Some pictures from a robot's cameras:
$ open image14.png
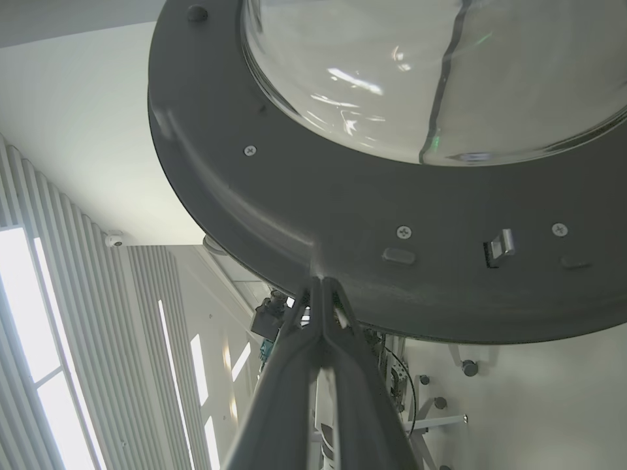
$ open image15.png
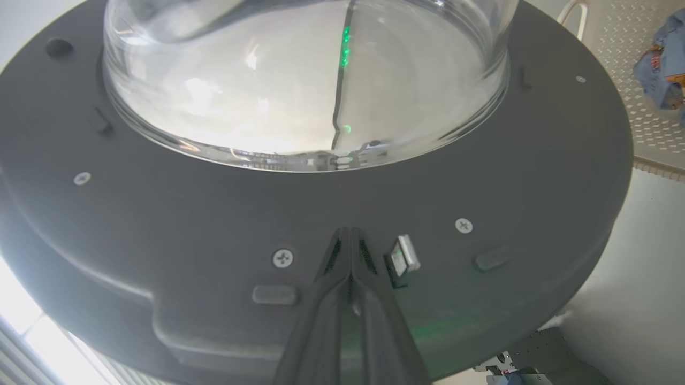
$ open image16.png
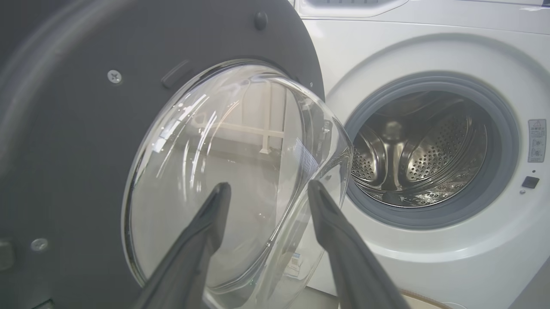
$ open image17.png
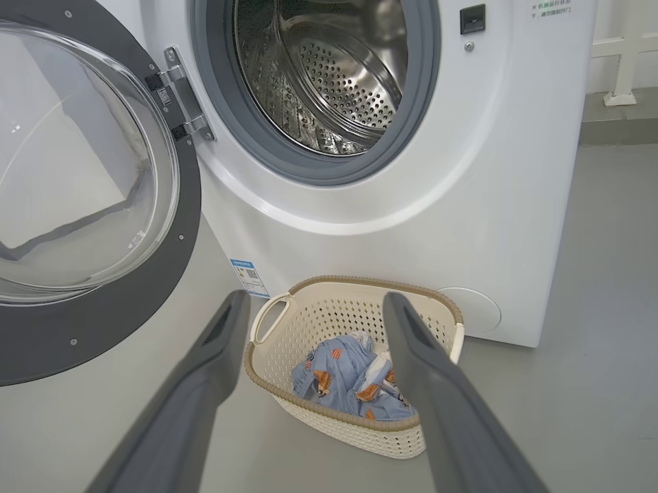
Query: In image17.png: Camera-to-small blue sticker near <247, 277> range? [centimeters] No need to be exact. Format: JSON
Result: {"result_cm": 74}
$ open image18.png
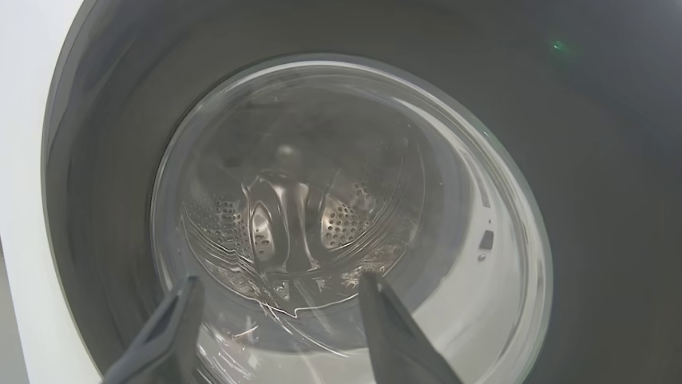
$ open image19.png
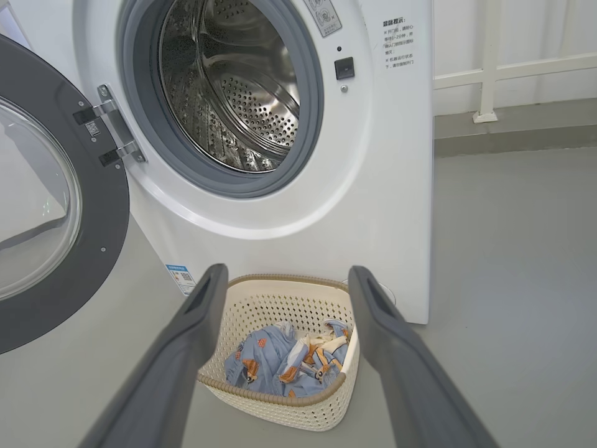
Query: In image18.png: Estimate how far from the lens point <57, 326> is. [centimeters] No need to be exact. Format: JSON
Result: {"result_cm": 35}
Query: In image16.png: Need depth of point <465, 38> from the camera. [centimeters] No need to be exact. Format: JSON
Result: {"result_cm": 32}
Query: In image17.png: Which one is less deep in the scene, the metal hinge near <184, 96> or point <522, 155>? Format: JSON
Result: {"result": "point <522, 155>"}
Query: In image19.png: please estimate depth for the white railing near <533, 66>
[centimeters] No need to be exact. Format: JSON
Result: {"result_cm": 96}
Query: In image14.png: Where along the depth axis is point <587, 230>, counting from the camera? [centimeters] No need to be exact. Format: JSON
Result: {"result_cm": 14}
